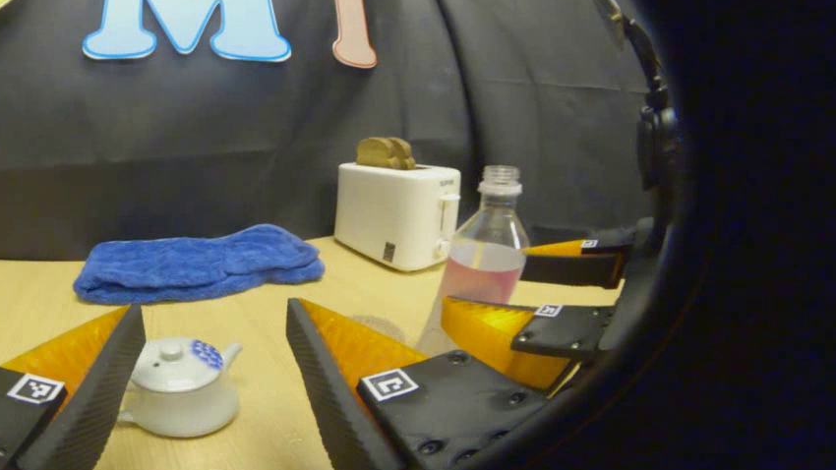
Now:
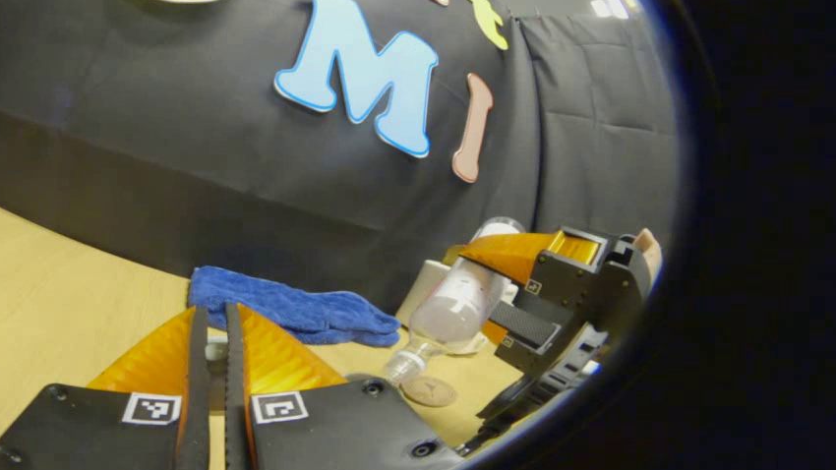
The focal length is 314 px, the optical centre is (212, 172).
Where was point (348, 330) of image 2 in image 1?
[252, 273]
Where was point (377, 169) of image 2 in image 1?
[236, 89]
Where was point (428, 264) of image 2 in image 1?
[343, 169]
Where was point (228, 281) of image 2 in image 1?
[118, 253]
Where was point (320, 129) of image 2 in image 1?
[149, 73]
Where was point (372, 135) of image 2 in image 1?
[213, 57]
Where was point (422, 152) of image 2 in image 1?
[283, 54]
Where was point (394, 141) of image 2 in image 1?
[242, 54]
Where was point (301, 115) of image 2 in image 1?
[123, 68]
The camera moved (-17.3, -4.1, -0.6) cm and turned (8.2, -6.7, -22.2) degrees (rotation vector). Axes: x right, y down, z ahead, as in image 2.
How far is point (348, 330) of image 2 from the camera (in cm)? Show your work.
In image 1: (252, 273)
Lens distortion: too large to triangulate
Estimated depth ≈ 38.4 cm
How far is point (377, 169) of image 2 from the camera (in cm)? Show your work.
In image 1: (236, 89)
Lens distortion: too large to triangulate
Estimated depth ≈ 54.1 cm
